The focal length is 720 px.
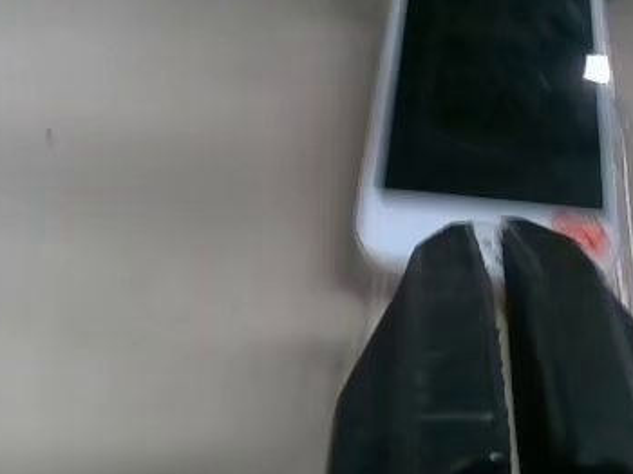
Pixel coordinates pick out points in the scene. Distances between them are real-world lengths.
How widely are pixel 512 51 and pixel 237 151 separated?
0.074m

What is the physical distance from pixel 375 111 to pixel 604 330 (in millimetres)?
110

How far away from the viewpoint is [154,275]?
16.5 centimetres

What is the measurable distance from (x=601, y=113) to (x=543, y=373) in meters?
0.117

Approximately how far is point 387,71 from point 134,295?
7.8 cm

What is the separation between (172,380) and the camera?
0.488ft

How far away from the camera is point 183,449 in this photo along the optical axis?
139 mm

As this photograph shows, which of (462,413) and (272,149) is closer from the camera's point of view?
(462,413)

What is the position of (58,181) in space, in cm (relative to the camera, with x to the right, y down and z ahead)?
(-6.2, -1.4, 18.5)

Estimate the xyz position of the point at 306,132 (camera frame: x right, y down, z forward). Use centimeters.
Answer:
(-0.2, -2.8, 19.0)

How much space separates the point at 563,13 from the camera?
181 millimetres

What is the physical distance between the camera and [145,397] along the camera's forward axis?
0.147 m

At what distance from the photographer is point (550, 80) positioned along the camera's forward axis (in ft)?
0.555

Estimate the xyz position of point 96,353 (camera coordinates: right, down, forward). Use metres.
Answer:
(-0.044, 0.024, 0.154)

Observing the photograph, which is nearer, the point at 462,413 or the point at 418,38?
the point at 462,413

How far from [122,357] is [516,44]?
0.118 m

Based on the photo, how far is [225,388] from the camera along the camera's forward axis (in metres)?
0.147

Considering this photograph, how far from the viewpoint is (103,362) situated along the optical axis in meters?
0.153

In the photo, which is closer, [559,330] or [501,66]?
[559,330]

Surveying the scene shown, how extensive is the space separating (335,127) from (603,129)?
69 millimetres

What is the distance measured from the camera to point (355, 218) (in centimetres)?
17.1
